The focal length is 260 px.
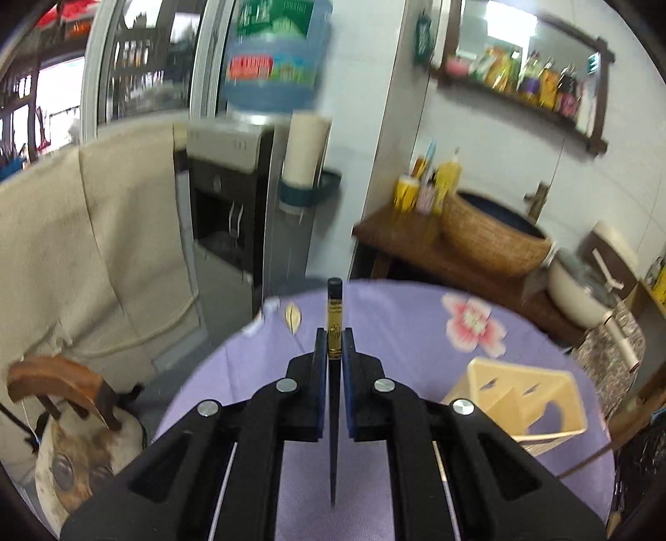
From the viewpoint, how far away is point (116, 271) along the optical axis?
22.45 inches

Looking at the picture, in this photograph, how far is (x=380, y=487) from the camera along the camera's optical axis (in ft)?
0.645

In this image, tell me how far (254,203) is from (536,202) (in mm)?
936

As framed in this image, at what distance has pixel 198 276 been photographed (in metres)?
0.872

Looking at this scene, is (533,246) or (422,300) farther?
(533,246)

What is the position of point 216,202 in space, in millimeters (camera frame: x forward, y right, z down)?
(709, -356, -207)

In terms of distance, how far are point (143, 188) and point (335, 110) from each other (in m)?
0.604

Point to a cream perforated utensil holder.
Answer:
(524, 399)

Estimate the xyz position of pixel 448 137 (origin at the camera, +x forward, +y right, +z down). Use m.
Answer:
(0.843, 0.461, -0.525)

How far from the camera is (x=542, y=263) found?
743mm

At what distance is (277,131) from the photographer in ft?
1.660

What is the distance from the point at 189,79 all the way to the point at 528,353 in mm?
1145

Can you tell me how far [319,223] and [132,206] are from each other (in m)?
0.612

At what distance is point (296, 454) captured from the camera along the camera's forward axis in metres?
0.220

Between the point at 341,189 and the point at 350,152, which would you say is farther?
the point at 341,189

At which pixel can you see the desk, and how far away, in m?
(408, 328), 0.396 m

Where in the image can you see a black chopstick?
(334, 399)

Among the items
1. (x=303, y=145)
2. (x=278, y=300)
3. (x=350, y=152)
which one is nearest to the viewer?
(x=278, y=300)

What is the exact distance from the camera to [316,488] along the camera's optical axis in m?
0.190

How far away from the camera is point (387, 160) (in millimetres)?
741
